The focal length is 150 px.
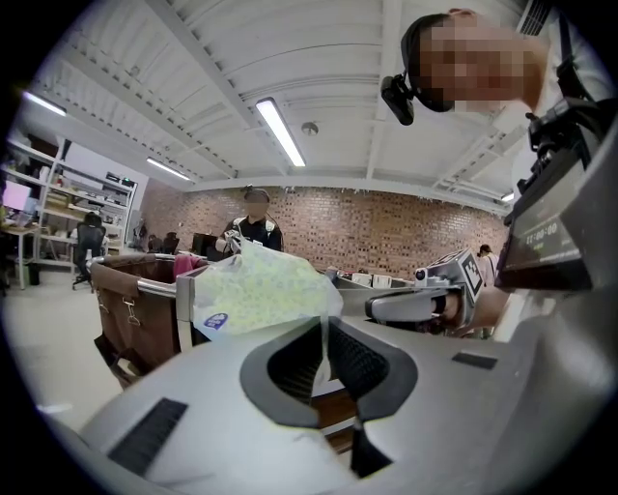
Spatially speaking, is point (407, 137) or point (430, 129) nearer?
point (430, 129)

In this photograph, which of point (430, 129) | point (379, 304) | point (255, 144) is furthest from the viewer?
point (255, 144)

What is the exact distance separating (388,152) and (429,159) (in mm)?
674

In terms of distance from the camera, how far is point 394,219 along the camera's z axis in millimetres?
2417

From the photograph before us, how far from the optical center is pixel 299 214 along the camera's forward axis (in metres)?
2.652

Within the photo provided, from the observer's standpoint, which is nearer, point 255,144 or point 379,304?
point 379,304

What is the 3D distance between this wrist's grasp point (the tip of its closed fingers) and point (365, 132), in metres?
2.253

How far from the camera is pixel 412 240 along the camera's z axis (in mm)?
2337

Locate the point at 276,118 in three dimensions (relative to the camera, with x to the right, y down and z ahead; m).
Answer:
(-0.407, -1.281, 1.162)

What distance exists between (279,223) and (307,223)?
53.9 cm

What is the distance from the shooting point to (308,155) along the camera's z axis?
2.278 m

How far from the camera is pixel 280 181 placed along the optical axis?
2695mm

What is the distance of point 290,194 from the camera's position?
106.74 inches

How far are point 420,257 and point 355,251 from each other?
1.195m

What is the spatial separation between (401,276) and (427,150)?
2.051 meters

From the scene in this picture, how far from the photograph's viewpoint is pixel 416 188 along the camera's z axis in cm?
235.7

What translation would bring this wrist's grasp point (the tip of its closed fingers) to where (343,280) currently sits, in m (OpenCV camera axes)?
(0.080, 0.065, 0.367)

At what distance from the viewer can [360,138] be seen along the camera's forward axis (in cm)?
173.7

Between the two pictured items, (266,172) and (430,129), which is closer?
(430,129)

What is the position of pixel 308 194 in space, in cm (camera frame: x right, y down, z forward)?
(-16.2, -96.5, 266.7)

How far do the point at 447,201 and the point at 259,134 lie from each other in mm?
3518

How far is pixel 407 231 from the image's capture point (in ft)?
7.764

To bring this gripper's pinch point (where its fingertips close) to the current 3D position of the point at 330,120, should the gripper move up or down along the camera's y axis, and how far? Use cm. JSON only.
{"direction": "up", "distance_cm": 162.2}

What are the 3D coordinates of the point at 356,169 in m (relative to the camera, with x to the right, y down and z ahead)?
(0.747, -1.435, 2.517)

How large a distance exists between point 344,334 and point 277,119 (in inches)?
70.04

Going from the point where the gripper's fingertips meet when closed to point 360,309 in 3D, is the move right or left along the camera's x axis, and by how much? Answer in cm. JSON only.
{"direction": "right", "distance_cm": 9.2}

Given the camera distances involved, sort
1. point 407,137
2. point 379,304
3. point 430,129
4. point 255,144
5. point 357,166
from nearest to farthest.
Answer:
point 379,304, point 430,129, point 407,137, point 255,144, point 357,166
